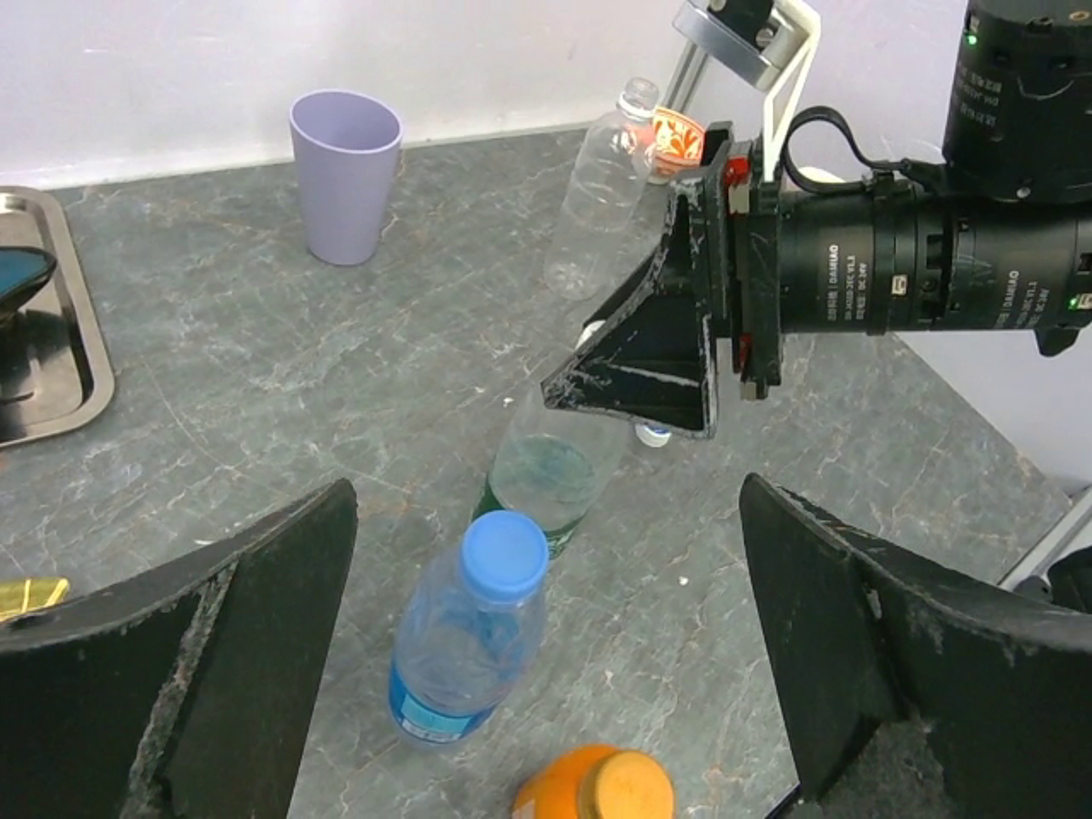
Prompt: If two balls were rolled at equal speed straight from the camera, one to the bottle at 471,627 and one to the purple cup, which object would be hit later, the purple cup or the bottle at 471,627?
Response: The purple cup

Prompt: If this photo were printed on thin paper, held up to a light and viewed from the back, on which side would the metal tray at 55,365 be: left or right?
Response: Right

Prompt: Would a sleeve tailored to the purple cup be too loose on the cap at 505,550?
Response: Yes

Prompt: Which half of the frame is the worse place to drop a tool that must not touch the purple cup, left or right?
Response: Left

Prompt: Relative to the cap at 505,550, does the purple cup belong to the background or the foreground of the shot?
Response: The background

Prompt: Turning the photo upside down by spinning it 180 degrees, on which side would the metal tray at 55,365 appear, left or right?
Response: Right

